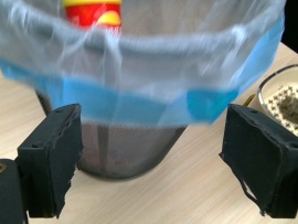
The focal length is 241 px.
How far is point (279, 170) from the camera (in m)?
0.071
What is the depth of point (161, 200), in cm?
34.3
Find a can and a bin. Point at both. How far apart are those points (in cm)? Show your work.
Can: pixel (93, 14), depth ≈ 25.9 cm
Bin: pixel (120, 142), depth ≈ 24.8 cm
Gap in the image plane ≈ 14.2 cm
Depth gap = 25.9 - 24.8 = 1.1 cm
Distance = √(gap in the image plane² + depth gap²) = √(14.2² + 1.1²) = 14.2 cm
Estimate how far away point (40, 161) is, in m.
0.069
